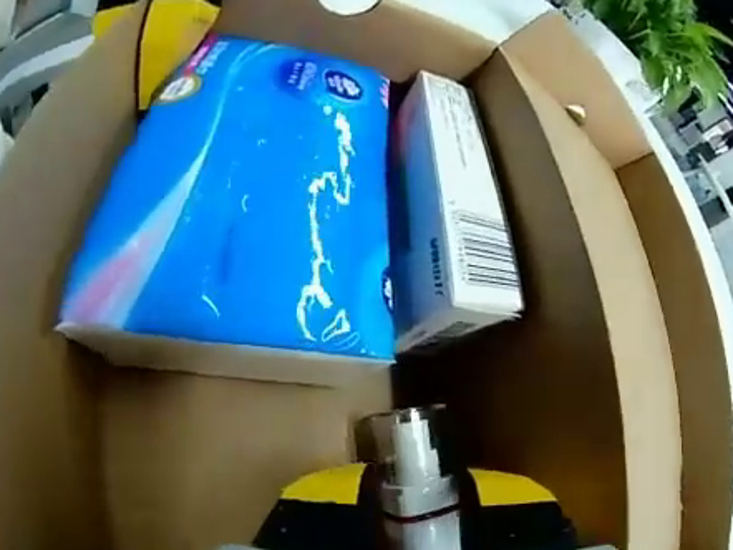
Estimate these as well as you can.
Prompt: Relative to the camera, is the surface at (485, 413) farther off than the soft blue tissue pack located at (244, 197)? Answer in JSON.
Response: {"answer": true}

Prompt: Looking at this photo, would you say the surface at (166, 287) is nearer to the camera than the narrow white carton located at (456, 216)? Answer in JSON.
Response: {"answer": true}

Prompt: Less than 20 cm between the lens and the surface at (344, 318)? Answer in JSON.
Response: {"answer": true}

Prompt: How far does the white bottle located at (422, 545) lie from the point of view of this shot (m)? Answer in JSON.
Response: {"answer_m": 0.093}

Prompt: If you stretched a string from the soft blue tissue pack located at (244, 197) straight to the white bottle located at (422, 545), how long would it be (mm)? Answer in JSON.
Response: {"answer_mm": 126}

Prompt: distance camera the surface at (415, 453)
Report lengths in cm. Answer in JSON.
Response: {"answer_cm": 10.8}

